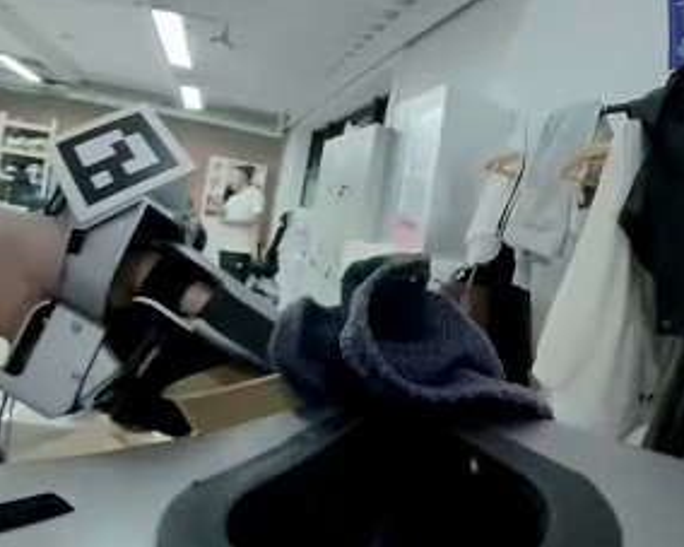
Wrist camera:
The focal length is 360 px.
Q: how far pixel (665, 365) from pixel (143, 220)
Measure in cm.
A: The distance is about 100 centimeters.
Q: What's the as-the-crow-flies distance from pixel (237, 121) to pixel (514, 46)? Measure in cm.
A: Around 417 centimeters.
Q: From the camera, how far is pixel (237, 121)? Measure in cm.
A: Estimated at 468 centimeters.
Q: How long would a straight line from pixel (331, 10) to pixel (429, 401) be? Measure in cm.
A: It comes to 304 centimeters.
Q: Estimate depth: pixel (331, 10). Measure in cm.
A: Around 236 centimeters.
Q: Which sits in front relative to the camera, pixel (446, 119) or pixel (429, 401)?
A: Should be pixel (429, 401).
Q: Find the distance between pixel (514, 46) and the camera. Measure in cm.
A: Depth: 129 centimeters.
